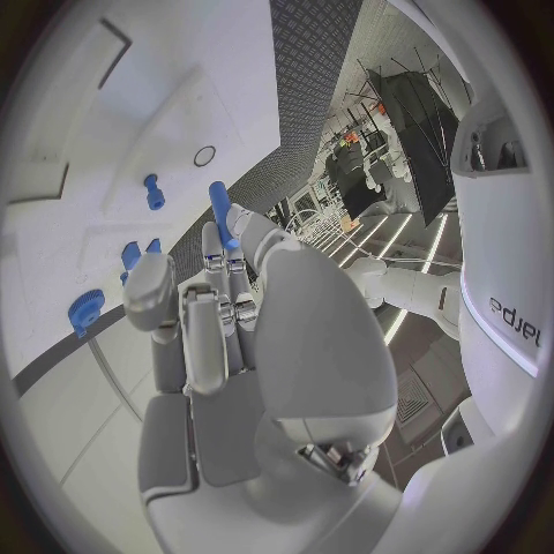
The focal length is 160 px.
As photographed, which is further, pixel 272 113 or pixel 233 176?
pixel 233 176

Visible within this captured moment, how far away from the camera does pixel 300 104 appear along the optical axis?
5.41 inches

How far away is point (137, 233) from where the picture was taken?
0.13 metres

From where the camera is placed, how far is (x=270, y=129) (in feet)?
0.47

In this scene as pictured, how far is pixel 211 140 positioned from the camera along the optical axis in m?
0.11

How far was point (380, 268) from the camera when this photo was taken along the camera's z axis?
1.167 ft

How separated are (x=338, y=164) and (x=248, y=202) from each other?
1639mm

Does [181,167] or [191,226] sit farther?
[191,226]

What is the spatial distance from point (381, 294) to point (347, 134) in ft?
5.12

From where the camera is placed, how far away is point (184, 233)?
0.22 metres

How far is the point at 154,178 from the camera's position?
9.2 centimetres

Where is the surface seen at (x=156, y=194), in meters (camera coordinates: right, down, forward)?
(-0.088, -0.050, 0.092)

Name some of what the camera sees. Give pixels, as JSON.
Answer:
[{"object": "blue peg", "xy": [221, 211]}]

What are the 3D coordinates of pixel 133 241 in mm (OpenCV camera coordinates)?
(-156, -31, 131)

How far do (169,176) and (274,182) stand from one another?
0.859 ft

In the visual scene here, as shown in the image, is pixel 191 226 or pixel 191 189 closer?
pixel 191 189

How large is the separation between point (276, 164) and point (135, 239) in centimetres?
23.8

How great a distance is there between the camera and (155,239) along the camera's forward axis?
16.6 cm
